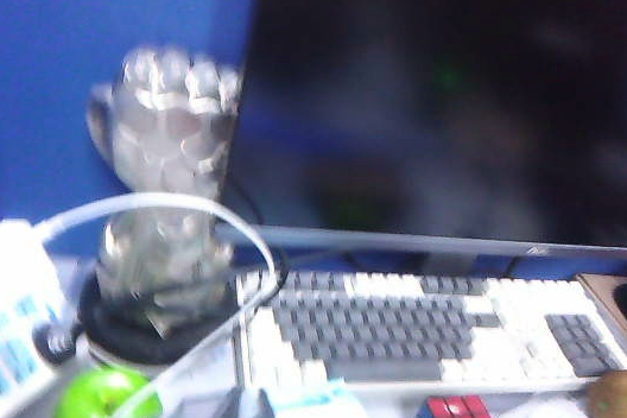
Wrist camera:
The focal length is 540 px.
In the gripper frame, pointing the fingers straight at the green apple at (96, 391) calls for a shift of 14.4 cm to the left and 25.3 cm down.
